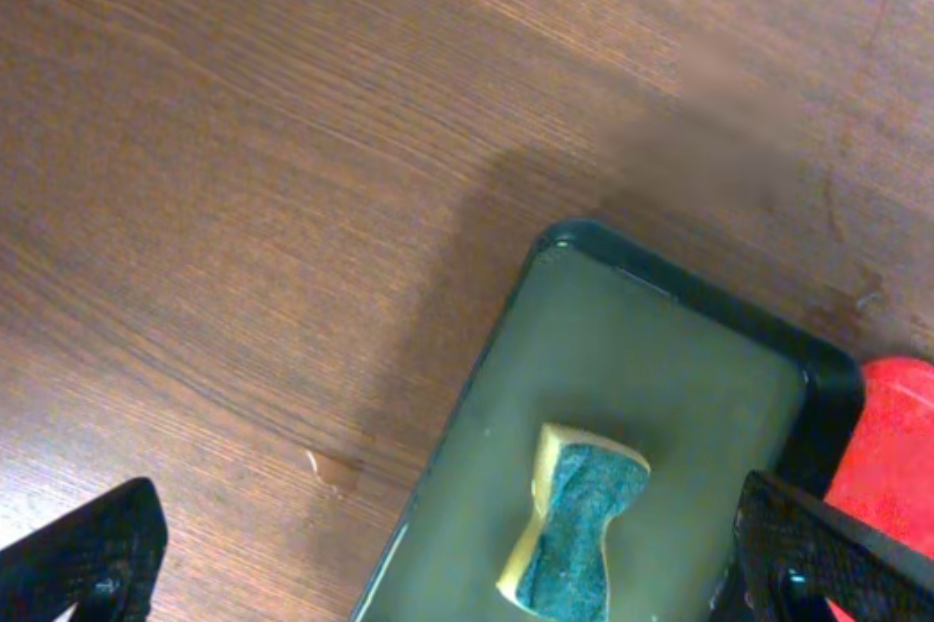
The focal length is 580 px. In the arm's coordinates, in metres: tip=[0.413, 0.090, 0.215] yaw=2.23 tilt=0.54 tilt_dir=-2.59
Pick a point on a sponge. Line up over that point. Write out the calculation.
Sponge: pixel (578, 515)
Going straight down, the gripper lands at: (427, 394)
Error right in the picture ≈ 0.077 m
Error up in the picture ≈ -0.059 m
Picture right, in the arm's axes = (cos(yaw), sin(yaw)) = (cos(2.23), sin(2.23)) = (-0.612, 0.790)
Picture up, in the arm's axes = (-sin(yaw), cos(yaw)) = (-0.790, -0.612)
Move = error right × picture right + error up × picture up = 0.077 × (-0.612, 0.790) + (-0.059) × (-0.790, -0.612) = (-0.001, 0.097) m
Goal = tip + move = (0.413, 0.090) + (-0.001, 0.097) = (0.412, 0.187) m
Length of the move = √((-0.001)² + 0.097²) = 0.097 m
Lined up already (within 0.02 m)? 0.097 ≥ 0.02, so no
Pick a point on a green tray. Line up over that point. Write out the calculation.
Green tray: pixel (650, 372)
Going straight down, the gripper lands at: (427, 394)
Error right in the picture ≈ 0.125 m
Error up in the picture ≈ 0.012 m
Picture right, in the arm's axes = (cos(yaw), sin(yaw)) = (cos(2.23), sin(2.23)) = (-0.612, 0.790)
Picture up, in the arm's axes = (-sin(yaw), cos(yaw)) = (-0.790, -0.612)
Move = error right × picture right + error up × picture up = 0.125 × (-0.612, 0.790) + 0.012 × (-0.790, -0.612) = (-0.086, 0.091) m
Goal = tip + move = (0.413, 0.090) + (-0.086, 0.091) = (0.327, 0.181) m
Length of the move = √((-0.086)² + 0.091²) = 0.125 m
Lined up already (within 0.02 m)? 0.125 ≥ 0.02, so no
